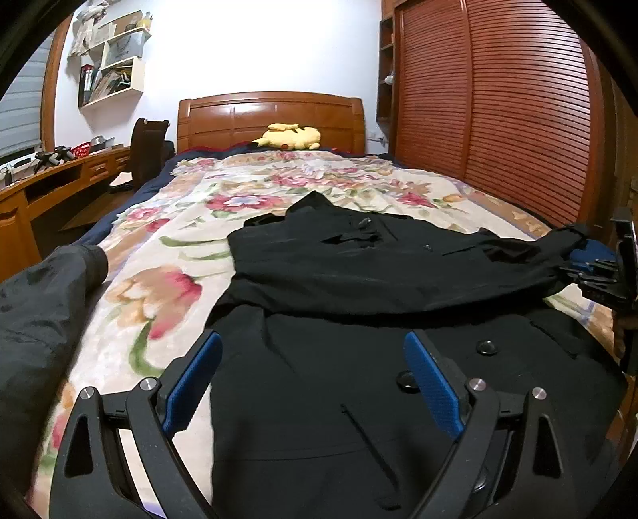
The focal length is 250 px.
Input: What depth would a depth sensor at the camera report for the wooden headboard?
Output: about 152.2 cm
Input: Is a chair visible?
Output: yes
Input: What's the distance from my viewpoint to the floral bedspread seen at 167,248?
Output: about 36.9 cm
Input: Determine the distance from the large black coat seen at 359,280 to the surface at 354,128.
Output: about 180.7 cm
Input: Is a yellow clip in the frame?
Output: no
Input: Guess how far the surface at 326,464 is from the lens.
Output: about 11.8 cm
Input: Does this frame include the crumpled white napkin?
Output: no
